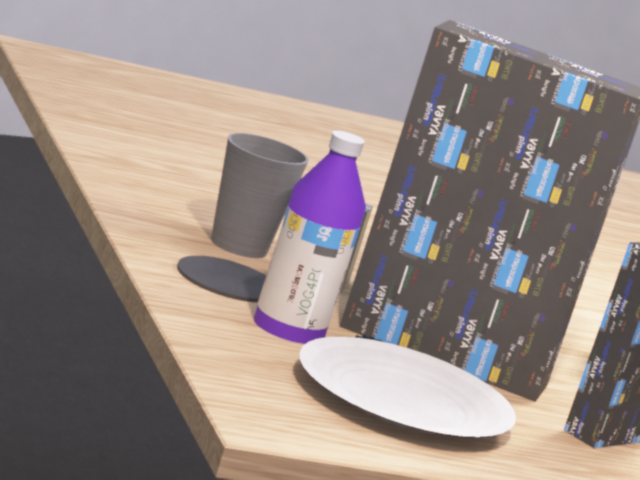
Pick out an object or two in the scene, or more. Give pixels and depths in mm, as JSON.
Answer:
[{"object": "coaster", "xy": [223, 277], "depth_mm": 2239}, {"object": "cup", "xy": [254, 193], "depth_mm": 2306}]

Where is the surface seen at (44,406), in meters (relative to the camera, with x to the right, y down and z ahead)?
(-0.403, 0.243, 3.442)

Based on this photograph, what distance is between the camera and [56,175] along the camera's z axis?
2493 mm

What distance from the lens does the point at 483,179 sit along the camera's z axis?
7.044 feet

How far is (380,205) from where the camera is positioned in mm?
2180

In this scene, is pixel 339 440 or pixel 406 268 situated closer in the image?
pixel 339 440

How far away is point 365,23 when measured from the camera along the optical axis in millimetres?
5123

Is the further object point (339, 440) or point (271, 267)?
point (271, 267)

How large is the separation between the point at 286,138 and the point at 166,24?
2.040 metres

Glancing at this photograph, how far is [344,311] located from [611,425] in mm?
277

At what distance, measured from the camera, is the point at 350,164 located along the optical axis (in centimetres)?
211.1

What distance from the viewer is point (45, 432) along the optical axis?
3353mm

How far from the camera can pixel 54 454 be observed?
10.790 ft

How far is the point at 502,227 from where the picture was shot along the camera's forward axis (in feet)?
7.057

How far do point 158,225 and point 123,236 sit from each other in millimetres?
74

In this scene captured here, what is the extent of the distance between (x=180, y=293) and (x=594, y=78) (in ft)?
1.398

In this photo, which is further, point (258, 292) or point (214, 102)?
point (214, 102)

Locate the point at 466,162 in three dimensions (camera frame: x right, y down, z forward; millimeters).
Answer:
(134, -71, 2148)
